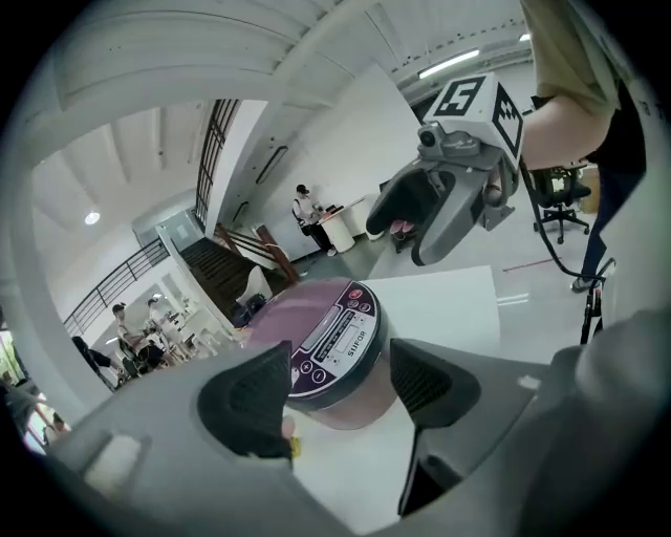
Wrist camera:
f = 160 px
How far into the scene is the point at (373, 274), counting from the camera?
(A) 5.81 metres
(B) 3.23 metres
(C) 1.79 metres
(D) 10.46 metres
C

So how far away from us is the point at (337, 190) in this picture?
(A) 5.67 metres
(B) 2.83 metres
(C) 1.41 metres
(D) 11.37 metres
B

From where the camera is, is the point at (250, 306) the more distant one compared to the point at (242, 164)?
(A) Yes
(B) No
B

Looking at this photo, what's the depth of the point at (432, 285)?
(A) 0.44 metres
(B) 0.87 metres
A

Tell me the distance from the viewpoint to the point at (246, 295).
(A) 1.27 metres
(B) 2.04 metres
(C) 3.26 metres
A

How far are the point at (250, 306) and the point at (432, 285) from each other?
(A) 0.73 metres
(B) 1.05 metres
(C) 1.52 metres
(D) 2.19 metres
B

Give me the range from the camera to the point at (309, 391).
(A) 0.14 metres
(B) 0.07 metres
A

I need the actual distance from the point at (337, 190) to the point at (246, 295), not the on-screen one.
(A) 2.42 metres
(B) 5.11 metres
A

